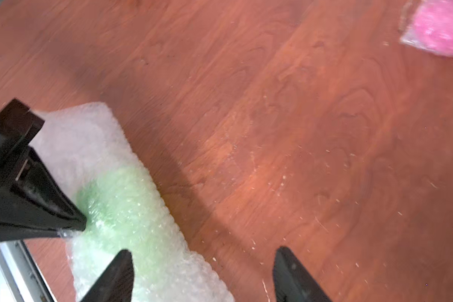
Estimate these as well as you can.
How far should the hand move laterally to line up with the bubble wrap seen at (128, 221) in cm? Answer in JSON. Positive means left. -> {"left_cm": 7.8}
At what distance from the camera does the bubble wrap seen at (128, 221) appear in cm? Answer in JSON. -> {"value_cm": 24.9}
